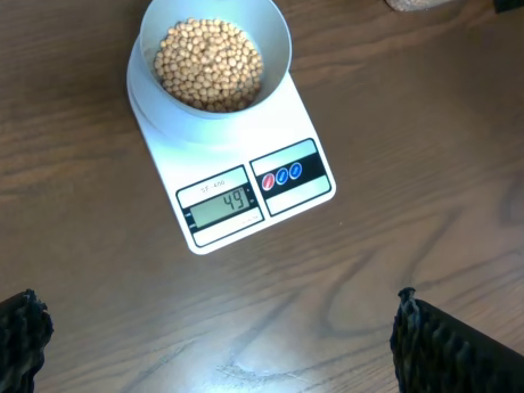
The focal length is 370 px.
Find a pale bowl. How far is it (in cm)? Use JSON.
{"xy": [278, 40], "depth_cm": 30.7}
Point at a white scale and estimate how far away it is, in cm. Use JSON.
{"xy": [232, 154], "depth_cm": 33.8}
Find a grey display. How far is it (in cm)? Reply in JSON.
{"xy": [221, 202], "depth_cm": 33.6}
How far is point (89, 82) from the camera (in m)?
0.352
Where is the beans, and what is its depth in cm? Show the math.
Pixel: (206, 62)
Edges: (154, 63), (263, 68)
Size in the image = √((263 - 154)² + (68 - 63)²) = 109 px
Real size ≈ 9.6 cm
Depth = focal length × real size / size in the image = 370 × 9.6 / 109 = 32.6 cm
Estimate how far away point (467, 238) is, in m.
0.388
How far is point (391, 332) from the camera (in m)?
0.361
